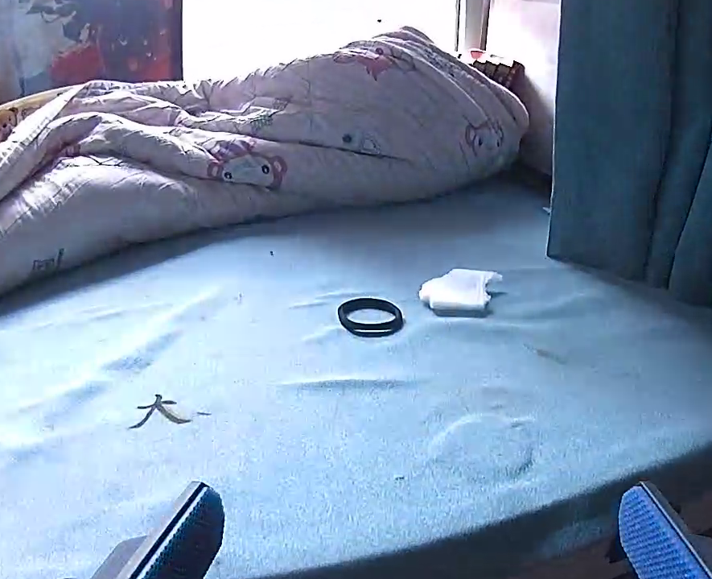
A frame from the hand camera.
> Compare the depth of the small dark scrap @ x=158, y=403 and the surface at x=663, y=72; which is closer to the camera? Answer in a sentence.
Of the small dark scrap @ x=158, y=403 and the surface at x=663, y=72, nearest the camera position is the small dark scrap @ x=158, y=403.
> Compare the depth of the crumpled white tissue @ x=460, y=288 and the bed @ x=285, y=448; which is closer to the camera? Answer in a sentence.
Of the crumpled white tissue @ x=460, y=288 and the bed @ x=285, y=448, nearest the camera position is the bed.
> Compare the depth of the rumpled cartoon-print quilt @ x=124, y=174 and the surface at x=150, y=468; which is closer to the camera? Answer in a sentence.
Of the rumpled cartoon-print quilt @ x=124, y=174 and the surface at x=150, y=468, nearest the camera position is the surface at x=150, y=468.
> Compare the depth of the surface at x=529, y=559 and the surface at x=32, y=308; which is closer to the camera? Answer in a sentence.
Of the surface at x=529, y=559 and the surface at x=32, y=308, nearest the camera position is the surface at x=529, y=559.
